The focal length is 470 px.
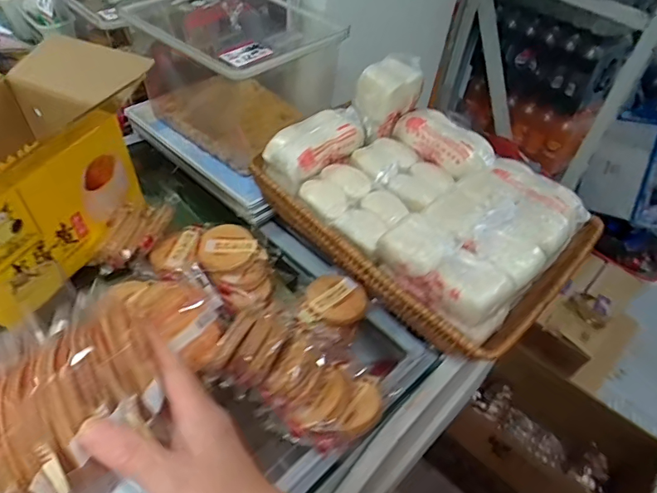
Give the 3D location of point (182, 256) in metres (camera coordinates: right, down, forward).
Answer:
(-0.206, 0.013, 0.665)

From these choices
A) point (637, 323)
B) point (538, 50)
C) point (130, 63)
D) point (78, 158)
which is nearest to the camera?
point (78, 158)

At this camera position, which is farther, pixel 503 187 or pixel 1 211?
pixel 503 187

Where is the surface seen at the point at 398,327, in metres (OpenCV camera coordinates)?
(0.096, 0.111, 0.650)

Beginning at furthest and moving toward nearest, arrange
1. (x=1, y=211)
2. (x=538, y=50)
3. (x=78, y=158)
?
(x=538, y=50) > (x=78, y=158) > (x=1, y=211)

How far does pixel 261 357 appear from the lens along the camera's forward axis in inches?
20.84

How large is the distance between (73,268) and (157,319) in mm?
191

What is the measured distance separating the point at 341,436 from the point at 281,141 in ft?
1.337

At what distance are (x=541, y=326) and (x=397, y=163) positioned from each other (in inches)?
29.73

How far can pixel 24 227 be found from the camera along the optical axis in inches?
22.56

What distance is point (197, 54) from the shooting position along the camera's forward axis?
2.190ft

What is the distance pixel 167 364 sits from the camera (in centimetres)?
28.6

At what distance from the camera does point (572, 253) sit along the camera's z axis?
0.639 meters

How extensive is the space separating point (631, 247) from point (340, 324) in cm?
105.7

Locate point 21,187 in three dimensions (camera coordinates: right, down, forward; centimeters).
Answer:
(-35.7, -6.8, 54.9)

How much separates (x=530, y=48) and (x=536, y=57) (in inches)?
1.22

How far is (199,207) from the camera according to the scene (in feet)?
2.985

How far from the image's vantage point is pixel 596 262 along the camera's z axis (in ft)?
4.204

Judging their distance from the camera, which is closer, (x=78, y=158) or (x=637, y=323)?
(x=78, y=158)

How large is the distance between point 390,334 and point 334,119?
0.331 metres

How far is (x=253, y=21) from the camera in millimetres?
1145

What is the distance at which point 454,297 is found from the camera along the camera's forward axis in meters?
0.530

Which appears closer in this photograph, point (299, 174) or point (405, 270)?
point (405, 270)
